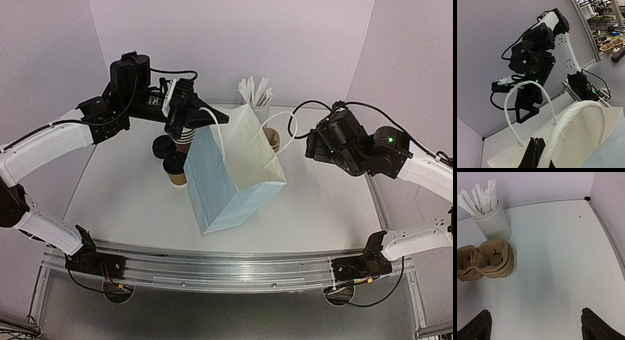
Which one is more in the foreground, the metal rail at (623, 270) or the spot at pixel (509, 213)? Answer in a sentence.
Looking at the metal rail at (623, 270) and the spot at pixel (509, 213), the camera sits closer to the metal rail at (623, 270).

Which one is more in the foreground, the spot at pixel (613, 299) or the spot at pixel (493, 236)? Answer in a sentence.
Looking at the spot at pixel (613, 299) and the spot at pixel (493, 236), the camera sits closer to the spot at pixel (613, 299).

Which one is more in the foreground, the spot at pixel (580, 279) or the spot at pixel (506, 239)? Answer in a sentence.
Looking at the spot at pixel (580, 279) and the spot at pixel (506, 239), the camera sits closer to the spot at pixel (580, 279).

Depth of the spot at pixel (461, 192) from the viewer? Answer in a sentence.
Along the camera's viewing axis, the spot at pixel (461, 192) is 11.0 in out.

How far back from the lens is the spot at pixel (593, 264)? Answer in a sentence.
The camera is separated from the spot at pixel (593, 264) by 14.8 in.

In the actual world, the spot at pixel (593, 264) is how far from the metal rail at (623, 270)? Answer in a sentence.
The spot at pixel (593, 264) and the metal rail at (623, 270) are 4.9 in apart.

